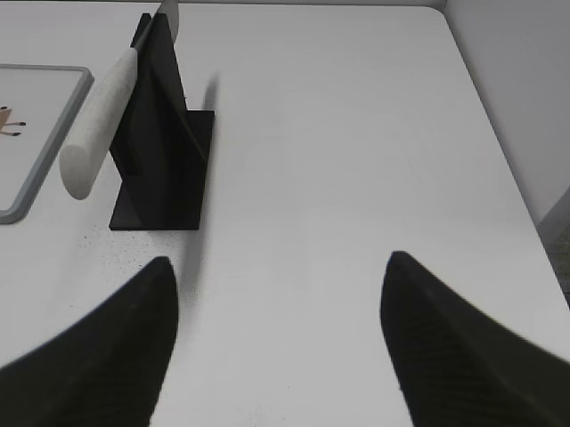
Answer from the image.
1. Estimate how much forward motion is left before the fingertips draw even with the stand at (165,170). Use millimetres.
Estimated 263 mm.
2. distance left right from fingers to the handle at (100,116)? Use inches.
Should be 4.2 in left.
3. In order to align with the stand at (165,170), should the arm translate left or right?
left
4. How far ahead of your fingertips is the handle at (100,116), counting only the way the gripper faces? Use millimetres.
Approximately 165 mm.
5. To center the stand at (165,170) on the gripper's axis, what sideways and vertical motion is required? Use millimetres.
Shift 98 mm left and 65 mm down.
